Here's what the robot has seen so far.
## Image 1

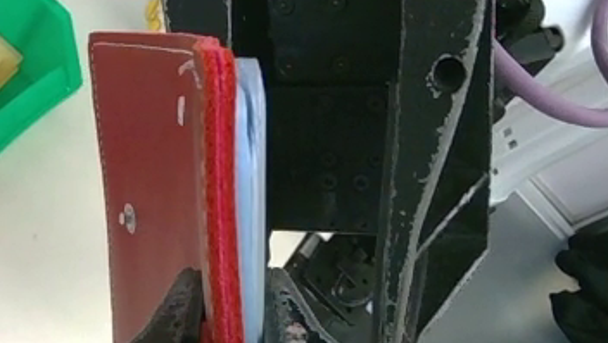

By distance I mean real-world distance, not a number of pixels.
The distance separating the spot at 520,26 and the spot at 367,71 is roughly 14.0 centimetres.
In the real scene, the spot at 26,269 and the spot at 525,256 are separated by 60.4 centimetres, point to point.
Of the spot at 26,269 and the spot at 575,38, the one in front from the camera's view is the spot at 575,38.
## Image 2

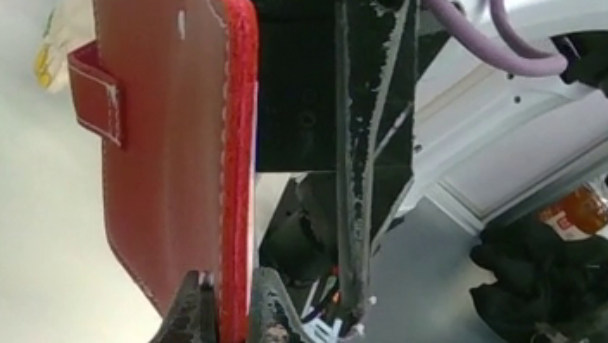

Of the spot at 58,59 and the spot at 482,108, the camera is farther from the spot at 482,108.
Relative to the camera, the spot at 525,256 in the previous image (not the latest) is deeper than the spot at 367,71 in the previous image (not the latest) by 70.2 centimetres.
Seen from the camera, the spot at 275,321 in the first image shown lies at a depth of 10.6 centimetres.
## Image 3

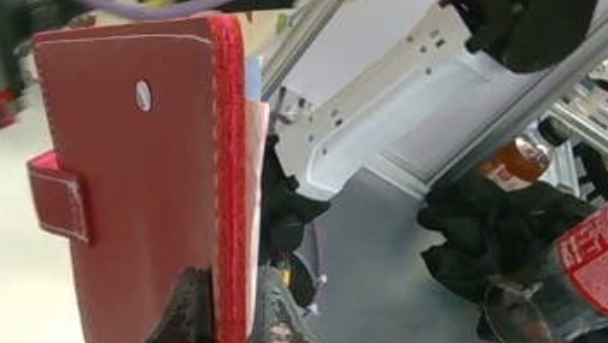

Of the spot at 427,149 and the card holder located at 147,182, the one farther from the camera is the spot at 427,149.
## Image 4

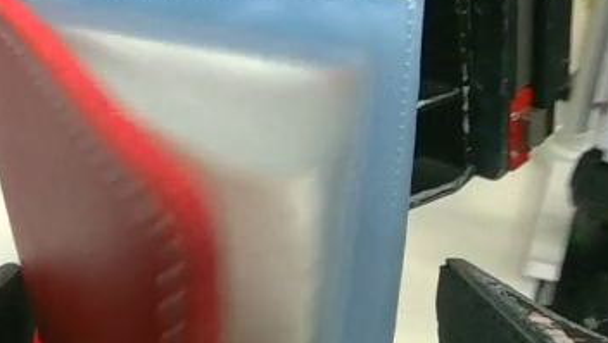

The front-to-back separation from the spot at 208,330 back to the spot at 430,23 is 10.4 centimetres.
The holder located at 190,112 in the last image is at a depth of 8.2 centimetres.
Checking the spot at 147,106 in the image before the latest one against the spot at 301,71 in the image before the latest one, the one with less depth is the spot at 147,106 in the image before the latest one.
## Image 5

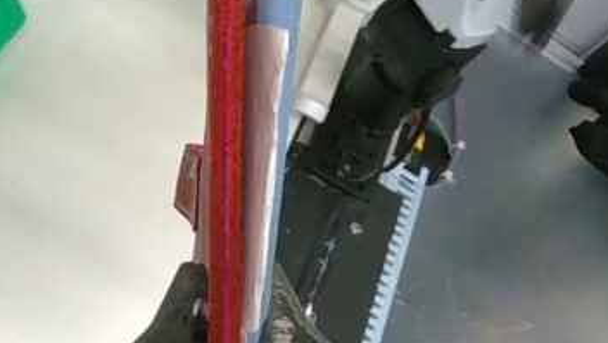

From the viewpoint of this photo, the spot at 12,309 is 47.4 centimetres away.
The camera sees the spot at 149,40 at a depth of 64.1 centimetres.
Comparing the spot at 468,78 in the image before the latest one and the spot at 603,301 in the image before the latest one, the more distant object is the spot at 603,301 in the image before the latest one.
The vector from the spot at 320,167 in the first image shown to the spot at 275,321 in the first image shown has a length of 12.3 centimetres.
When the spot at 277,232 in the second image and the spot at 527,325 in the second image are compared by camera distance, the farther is the spot at 527,325 in the second image.
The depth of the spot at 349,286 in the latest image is 61.2 centimetres.
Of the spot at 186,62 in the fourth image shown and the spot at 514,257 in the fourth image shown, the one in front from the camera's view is the spot at 186,62 in the fourth image shown.
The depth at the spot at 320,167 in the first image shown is 22.7 centimetres.
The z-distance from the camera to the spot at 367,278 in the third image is 86.0 centimetres.
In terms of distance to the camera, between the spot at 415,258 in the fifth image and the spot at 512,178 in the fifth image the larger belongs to the spot at 512,178 in the fifth image.
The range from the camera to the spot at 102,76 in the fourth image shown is 8.7 centimetres.
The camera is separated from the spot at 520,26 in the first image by 32.5 centimetres.
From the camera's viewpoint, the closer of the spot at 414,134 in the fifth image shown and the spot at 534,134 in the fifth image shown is the spot at 414,134 in the fifth image shown.
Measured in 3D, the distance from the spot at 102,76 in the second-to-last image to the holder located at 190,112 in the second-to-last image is 1.3 centimetres.
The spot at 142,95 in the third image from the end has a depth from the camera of 14.3 centimetres.
